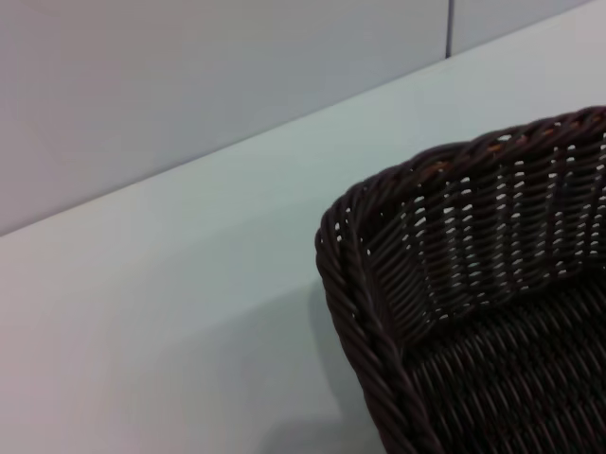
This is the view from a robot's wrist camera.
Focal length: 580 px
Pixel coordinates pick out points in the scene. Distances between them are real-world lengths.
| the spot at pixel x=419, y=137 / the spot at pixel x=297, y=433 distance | 0.269 meters |
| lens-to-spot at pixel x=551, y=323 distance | 0.382 meters |
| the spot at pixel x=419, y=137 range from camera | 0.498 meters |
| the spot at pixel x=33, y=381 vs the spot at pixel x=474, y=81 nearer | the spot at pixel x=33, y=381 |
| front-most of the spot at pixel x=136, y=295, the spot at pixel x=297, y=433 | the spot at pixel x=297, y=433 |
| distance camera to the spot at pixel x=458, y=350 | 0.382 meters |
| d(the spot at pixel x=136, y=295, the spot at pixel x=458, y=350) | 0.241 meters |
